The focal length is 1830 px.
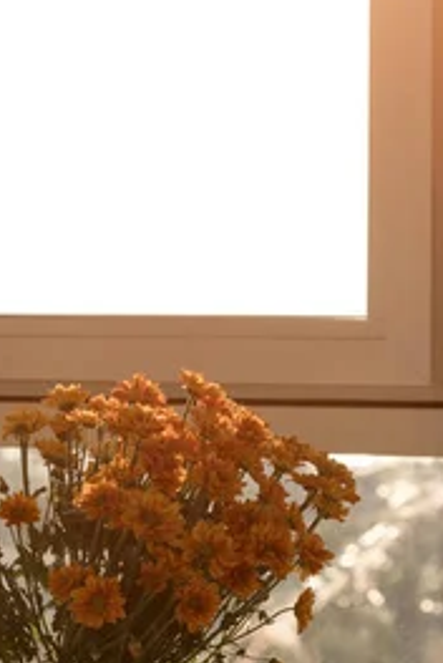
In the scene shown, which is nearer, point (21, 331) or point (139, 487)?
point (139, 487)

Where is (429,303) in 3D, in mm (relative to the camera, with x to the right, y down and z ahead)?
(197, -26, 1742)

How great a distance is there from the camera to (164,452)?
1326 millimetres

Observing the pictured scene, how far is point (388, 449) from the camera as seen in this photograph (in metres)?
1.74

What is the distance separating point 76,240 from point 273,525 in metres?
0.60

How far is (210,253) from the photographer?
5.97 feet

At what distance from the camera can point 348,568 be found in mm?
1769

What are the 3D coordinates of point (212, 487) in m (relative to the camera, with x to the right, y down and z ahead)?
(-0.01, 0.11, 1.33)

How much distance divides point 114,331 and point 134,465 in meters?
0.48

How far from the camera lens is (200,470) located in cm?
133

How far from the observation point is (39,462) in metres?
1.85

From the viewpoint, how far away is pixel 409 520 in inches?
69.4

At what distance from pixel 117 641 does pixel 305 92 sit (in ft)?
2.17

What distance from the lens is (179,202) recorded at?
6.00 feet

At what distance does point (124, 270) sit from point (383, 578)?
40 centimetres

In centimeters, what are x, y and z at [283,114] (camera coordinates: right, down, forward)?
(6, -21, 180)

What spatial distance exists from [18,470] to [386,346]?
1.30ft

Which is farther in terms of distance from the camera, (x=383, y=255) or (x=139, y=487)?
(x=383, y=255)

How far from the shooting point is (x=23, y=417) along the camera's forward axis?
1396 mm

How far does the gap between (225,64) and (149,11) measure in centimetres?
10
